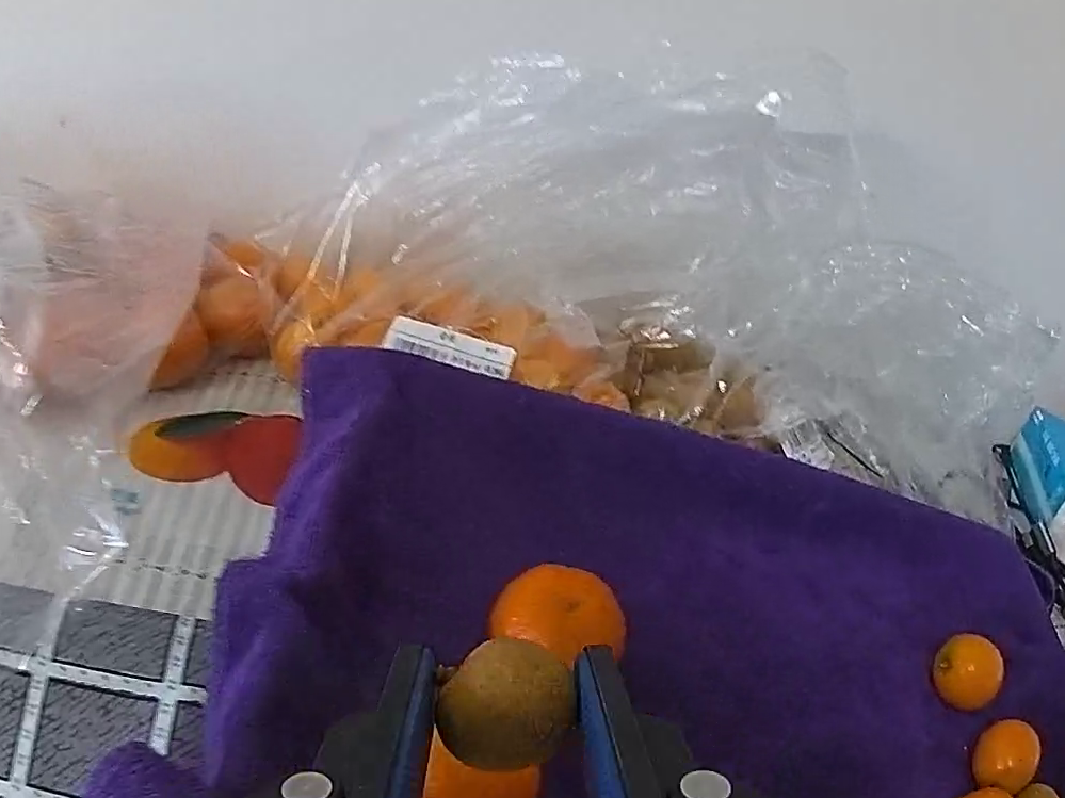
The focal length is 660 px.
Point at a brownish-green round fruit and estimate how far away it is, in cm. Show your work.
Pixel: (510, 701)
Opposite edges: (463, 761), (552, 653)
Span in the image = sqrt((552 - 463)^2 + (761 - 653)^2) = 140 px
Actual span ≈ 2.5 cm
Distance from the camera = focal length * actual span / span in the image = 660 * 2.5 / 140 = 11.8 cm
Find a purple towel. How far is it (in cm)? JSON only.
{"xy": [793, 601], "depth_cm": 24.9}
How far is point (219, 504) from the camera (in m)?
0.23
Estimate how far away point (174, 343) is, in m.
0.25
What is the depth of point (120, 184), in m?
0.30
